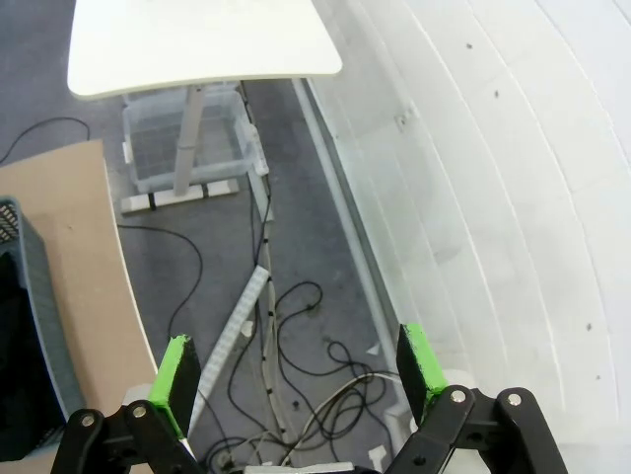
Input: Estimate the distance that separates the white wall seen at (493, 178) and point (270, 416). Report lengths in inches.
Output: 46.9 in or so.
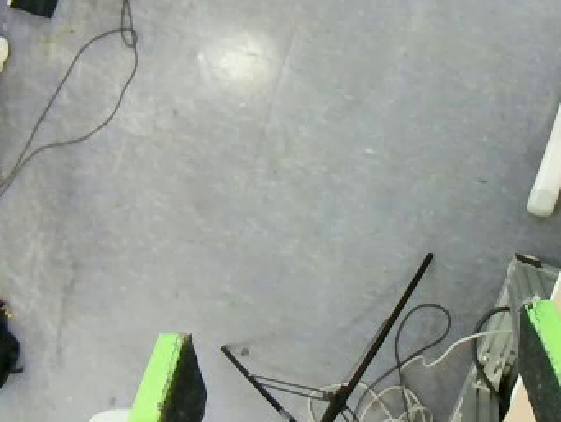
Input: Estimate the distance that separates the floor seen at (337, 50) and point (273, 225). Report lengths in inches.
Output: 17.8 in or so.
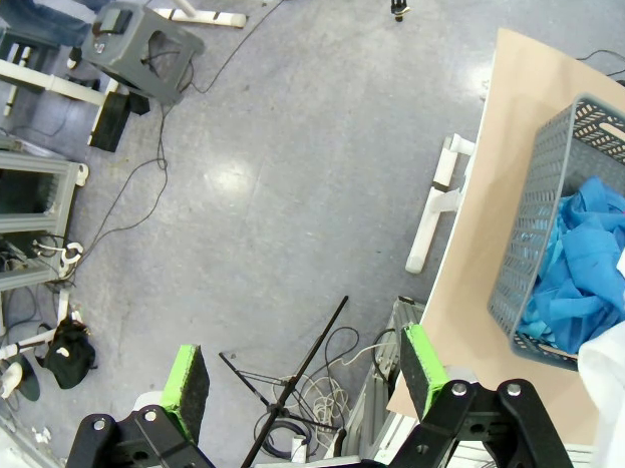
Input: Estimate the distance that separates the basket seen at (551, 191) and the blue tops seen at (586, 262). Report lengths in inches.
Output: 3.6 in or so.
